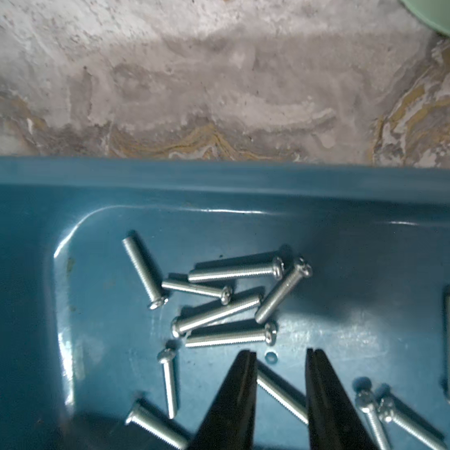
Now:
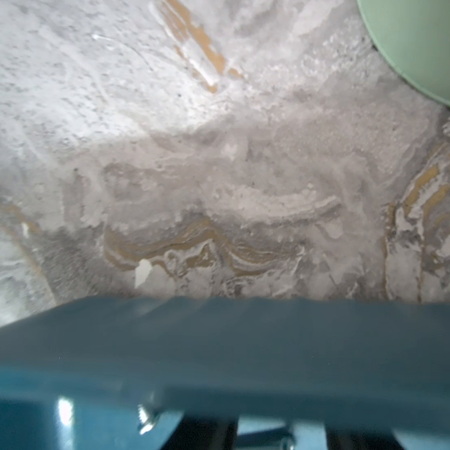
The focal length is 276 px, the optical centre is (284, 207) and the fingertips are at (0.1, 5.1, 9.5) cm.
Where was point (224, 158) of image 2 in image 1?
[231, 66]
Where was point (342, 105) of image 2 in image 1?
[345, 23]
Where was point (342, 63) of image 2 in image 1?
out of view
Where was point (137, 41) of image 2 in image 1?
out of view
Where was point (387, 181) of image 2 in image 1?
[378, 98]
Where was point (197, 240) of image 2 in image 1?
[200, 144]
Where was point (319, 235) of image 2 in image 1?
[314, 144]
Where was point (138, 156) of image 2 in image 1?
[148, 58]
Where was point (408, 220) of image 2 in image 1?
[393, 134]
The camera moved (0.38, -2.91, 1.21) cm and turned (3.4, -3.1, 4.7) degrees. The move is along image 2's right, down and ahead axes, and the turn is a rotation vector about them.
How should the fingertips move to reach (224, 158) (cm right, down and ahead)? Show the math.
Match in image 1: (231, 66)
Lens distortion: small, but non-square pixels can throw off triangulation
Depth by eye ~ 11.0 cm
Right of the camera ~ -2.4 cm
Down from the camera ~ -1.8 cm
Offset = (right, down, depth) - fingertips = (-2.4, -1.8, 11.0) - (0.1, 5.1, 9.5) = (-2.5, -6.9, 1.5) cm
Between the fingers? no
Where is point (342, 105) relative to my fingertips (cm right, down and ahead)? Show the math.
Match in image 1: (345, 23)
Lens distortion: small, but non-square pixels can throw off triangulation
Depth by eye ~ 10.0 cm
Right of the camera ~ 2.1 cm
Down from the camera ~ -3.5 cm
Offset = (right, down, depth) - fingertips = (2.1, -3.5, 10.0) - (0.1, 5.1, 9.5) = (2.0, -8.6, 0.5) cm
Between the fingers? no
